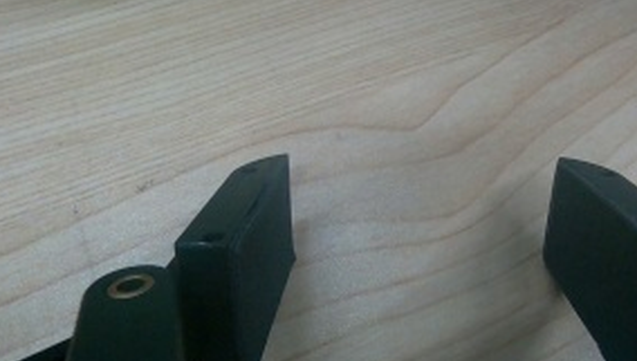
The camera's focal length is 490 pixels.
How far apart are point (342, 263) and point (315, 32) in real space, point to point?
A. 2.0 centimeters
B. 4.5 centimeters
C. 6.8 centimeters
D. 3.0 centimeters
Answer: C
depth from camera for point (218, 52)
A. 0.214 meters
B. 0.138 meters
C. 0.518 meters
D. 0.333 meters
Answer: B
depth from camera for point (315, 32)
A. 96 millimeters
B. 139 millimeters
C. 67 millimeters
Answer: B
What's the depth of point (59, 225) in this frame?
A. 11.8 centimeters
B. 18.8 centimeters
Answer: A
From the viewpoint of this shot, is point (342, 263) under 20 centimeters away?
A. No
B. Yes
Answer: B
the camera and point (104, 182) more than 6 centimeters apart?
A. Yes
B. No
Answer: A
